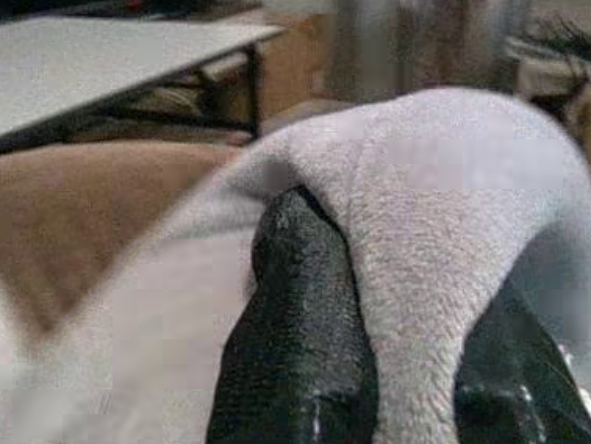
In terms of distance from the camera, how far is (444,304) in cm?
6.3

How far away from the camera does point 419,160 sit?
0.078 metres

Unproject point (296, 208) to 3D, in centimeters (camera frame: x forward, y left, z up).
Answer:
(8.1, 0.0, 0.2)

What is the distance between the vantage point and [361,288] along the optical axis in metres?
0.068

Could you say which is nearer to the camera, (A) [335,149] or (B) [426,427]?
(B) [426,427]

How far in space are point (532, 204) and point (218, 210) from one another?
0.175 feet

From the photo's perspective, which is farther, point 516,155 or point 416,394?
point 516,155

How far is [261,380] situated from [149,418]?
0.035 metres

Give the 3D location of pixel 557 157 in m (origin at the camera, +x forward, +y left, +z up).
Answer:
(0.093, -0.039, 0.010)

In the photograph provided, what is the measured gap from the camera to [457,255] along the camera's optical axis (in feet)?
0.217

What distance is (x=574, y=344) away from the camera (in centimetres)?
10.4

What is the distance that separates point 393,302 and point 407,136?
27mm

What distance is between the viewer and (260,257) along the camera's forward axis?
0.078 m

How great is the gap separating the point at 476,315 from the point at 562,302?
44 mm

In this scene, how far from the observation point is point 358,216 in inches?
2.91

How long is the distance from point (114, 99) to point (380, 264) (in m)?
0.961

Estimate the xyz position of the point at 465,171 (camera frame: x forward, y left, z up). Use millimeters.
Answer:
(77, -21, 6)

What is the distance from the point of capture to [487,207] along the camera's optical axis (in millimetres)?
72

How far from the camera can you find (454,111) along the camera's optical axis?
89 millimetres
